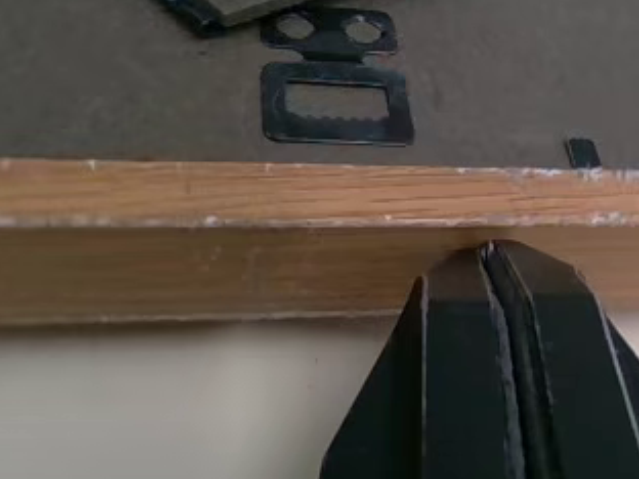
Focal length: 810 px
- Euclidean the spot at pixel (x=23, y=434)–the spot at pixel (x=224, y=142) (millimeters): 42
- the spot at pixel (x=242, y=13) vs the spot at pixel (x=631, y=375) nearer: spot at pixel (x=631, y=375)
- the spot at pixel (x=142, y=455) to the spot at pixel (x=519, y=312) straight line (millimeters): 51
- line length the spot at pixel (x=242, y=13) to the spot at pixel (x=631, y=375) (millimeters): 72
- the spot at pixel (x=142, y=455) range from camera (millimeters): 101
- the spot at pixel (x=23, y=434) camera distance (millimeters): 102
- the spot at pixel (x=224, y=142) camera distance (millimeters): 101
